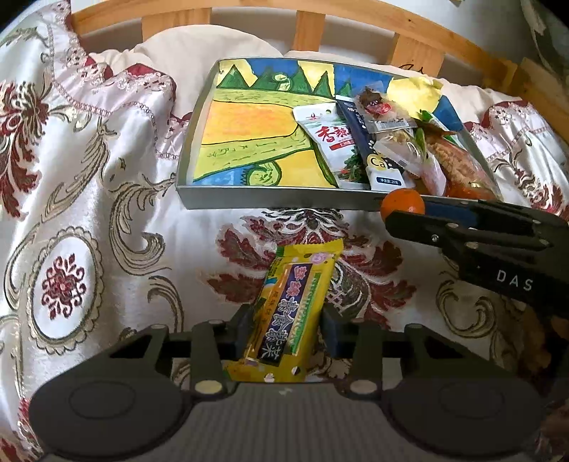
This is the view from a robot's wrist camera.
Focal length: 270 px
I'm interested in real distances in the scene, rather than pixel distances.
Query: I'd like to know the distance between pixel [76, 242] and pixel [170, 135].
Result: Looks like 18.8 centimeters.
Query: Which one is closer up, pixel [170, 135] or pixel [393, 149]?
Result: pixel [393, 149]
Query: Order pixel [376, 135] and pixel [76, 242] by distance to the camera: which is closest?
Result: Pixel [76, 242] is nearer.
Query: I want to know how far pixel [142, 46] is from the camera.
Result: Close to 26.2 centimeters.
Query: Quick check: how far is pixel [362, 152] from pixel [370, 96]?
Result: roughly 9.5 centimeters
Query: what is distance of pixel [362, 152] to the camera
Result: 25.5 centimeters from the camera.
